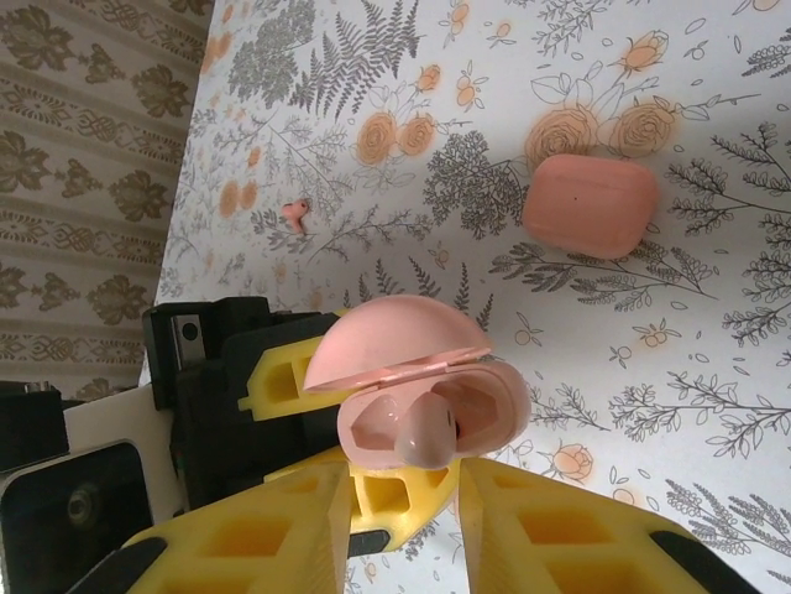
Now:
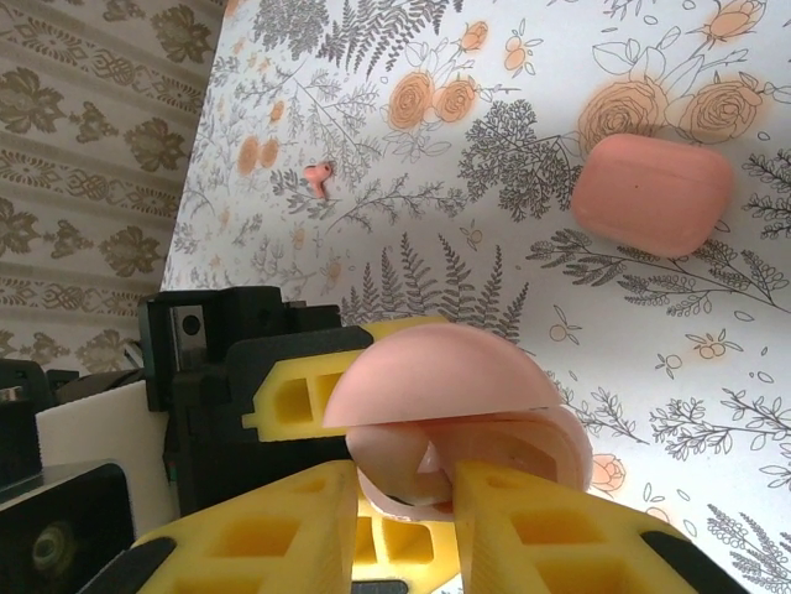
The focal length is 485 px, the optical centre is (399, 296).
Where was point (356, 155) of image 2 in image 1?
[330, 191]
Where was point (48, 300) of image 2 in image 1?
[37, 352]
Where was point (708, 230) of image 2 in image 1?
[641, 232]
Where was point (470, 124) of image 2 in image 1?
[430, 155]
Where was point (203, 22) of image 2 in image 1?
[180, 80]
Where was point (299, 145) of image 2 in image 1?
[277, 186]
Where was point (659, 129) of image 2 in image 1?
[593, 148]
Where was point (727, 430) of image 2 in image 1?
[675, 409]
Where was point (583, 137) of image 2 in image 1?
[530, 160]
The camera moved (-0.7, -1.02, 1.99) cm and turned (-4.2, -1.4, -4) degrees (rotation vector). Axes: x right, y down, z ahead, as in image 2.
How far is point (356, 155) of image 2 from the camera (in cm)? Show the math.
Match in image 1: (330, 191)
Lens distortion: small
Corrected for the turn = (330, 191) rotated by (4.2, 1.4, 4) degrees = (350, 149)
Parallax in x = 350 − 356 = -6 px, too small to triangulate
Depth ≈ 35.9 cm
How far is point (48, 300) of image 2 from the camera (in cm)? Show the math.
Match in image 1: (37, 352)
Lens distortion: small
Corrected for the turn = (37, 352) rotated by (4.2, 1.4, 4) degrees = (55, 291)
Parallax in y = 291 − 300 = -9 px, too small to triangulate
Depth ≈ 58.1 cm
